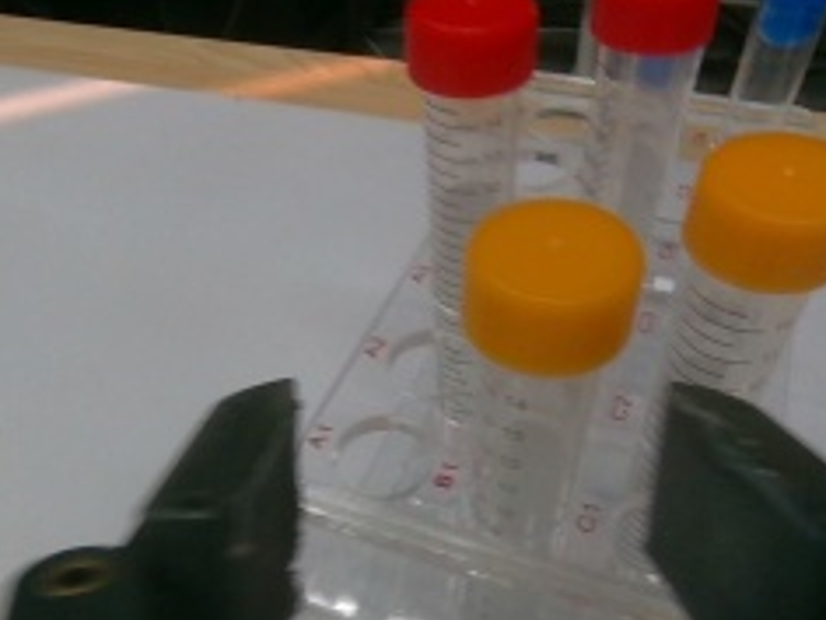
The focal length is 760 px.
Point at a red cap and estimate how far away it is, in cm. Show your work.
Location: (470, 19)
Opposite edges: (407, 38), (533, 38)
Size in the image = 533 − 407 = 126 px
True size ≈ 1.9 cm
Depth = focal length × true size / size in the image = 760 × 1.9 / 126 = 11.5 cm
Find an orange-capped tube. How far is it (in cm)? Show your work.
Location: (785, 190)
Opposite edges: (720, 386), (803, 136)
Size in the image = √((803 − 720)² + (386 − 136)²) = 263 px
True size ≈ 3.3 cm
Depth = focal length × true size / size in the image = 760 × 3.3 / 263 = 9.5 cm
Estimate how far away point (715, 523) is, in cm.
8.1
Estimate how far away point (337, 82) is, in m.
0.420
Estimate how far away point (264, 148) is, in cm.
33.8
